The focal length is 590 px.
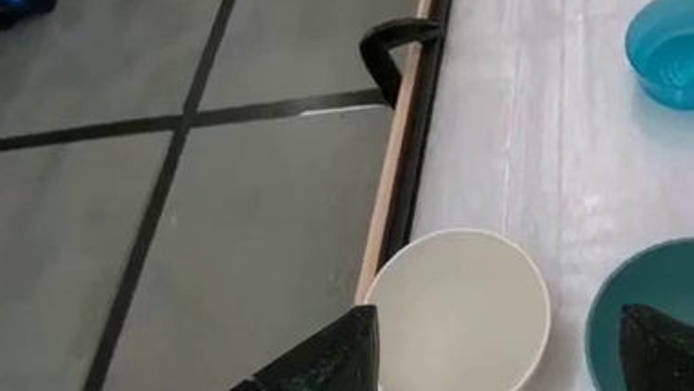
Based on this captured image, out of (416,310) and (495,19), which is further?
(495,19)

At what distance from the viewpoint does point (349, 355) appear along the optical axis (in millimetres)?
84

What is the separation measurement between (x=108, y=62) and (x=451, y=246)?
2.776m

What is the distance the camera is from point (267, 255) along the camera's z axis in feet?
6.181

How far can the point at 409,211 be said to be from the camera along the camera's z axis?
587 millimetres

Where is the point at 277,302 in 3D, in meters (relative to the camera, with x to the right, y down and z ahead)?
(-0.198, 0.317, 1.771)

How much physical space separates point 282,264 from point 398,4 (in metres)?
1.064

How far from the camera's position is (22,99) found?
3094 millimetres

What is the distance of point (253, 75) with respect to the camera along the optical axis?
7.834ft

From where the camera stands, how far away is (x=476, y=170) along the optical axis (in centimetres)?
58.6

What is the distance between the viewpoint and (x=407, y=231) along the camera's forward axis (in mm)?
577

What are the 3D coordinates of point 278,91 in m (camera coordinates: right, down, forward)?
(-0.238, -0.377, 2.264)

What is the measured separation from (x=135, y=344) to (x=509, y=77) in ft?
5.479

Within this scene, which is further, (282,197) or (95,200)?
(95,200)

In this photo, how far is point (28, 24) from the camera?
3.471 meters

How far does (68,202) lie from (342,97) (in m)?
1.199

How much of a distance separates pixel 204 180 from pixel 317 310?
0.755 meters

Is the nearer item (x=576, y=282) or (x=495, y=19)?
(x=576, y=282)

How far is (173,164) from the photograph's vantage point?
2.327 metres

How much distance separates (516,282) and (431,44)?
13.39 inches

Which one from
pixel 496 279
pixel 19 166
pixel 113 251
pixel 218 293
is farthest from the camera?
pixel 19 166

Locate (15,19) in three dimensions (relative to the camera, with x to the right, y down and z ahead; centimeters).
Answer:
(-175.6, -94.1, 355.5)

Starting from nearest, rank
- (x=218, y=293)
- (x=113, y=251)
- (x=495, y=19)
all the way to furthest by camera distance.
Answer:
(x=495, y=19) < (x=218, y=293) < (x=113, y=251)
